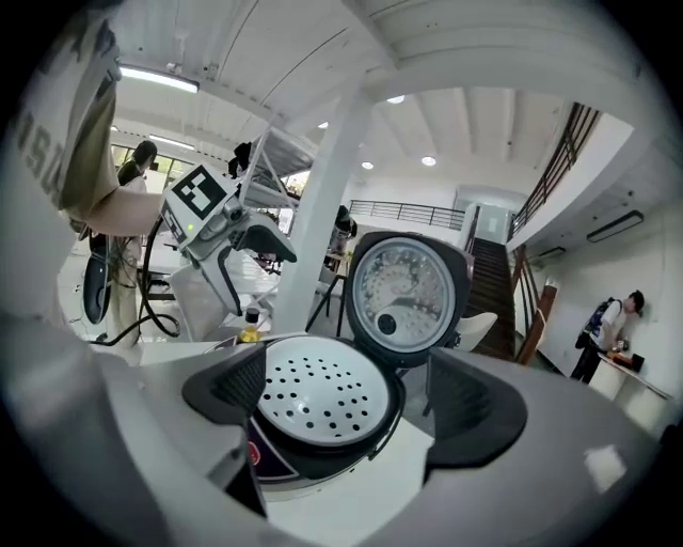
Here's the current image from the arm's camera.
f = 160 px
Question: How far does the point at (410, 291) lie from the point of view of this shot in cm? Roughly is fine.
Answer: 30

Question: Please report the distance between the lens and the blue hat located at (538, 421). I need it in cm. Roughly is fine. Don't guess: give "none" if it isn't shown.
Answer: none

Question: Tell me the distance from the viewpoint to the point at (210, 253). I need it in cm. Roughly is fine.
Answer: 17

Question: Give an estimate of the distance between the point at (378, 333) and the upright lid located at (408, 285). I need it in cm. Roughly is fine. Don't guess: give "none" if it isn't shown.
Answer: 13

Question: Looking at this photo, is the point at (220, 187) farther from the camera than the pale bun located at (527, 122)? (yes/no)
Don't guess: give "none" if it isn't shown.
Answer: none

